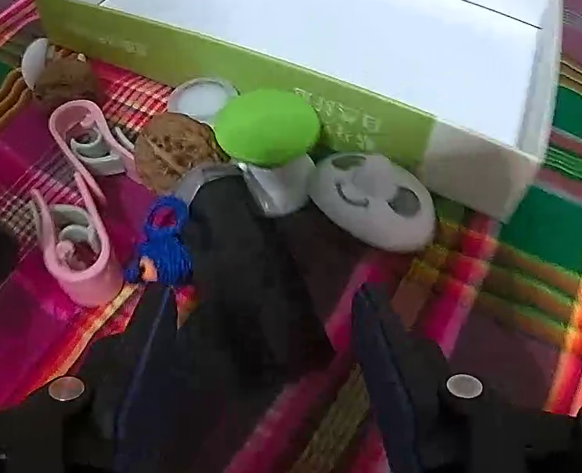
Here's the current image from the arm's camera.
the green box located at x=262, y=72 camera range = 168 mm
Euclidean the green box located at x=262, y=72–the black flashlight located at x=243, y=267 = 79 mm
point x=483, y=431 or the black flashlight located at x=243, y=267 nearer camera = point x=483, y=431
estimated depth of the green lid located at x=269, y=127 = 150 mm
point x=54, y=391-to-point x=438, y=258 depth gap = 83 mm
